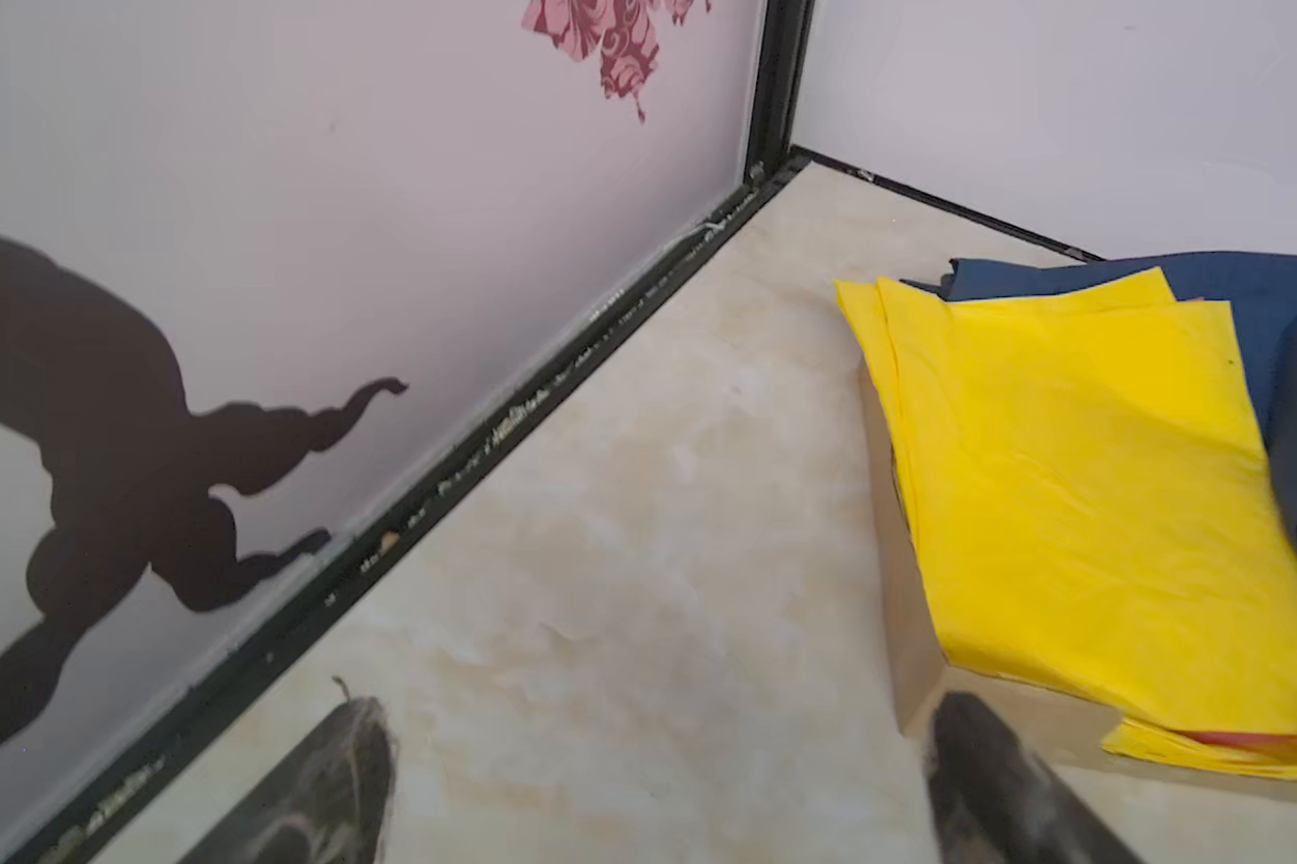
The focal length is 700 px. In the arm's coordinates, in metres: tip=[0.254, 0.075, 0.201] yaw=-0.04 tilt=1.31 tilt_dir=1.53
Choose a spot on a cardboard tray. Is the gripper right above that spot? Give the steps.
Cardboard tray: pixel (925, 669)
Where the gripper would land: below the picture
Gap right in the picture ≈ 0.110 m
Gap up in the picture ≈ 0.082 m
Picture right, in the arm's axes = (cos(yaw), sin(yaw)) = (cos(-0.04), sin(-0.04)) = (0.999, -0.040)
Picture up, in the arm's axes = (-sin(yaw), cos(yaw)) = (0.040, 0.999)
Move = gap right × picture right + gap up × picture up = 0.110 × (0.999, -0.040) + 0.082 × (0.040, 0.999) = (0.113, 0.078) m
New position = tip + move = (0.254, 0.075) + (0.113, 0.078) = (0.367, 0.153) m
Length of the move = √(0.113² + 0.078²) = 0.137 m
Lined up (within 0.02 m)? 0.137 ≥ 0.02, so no
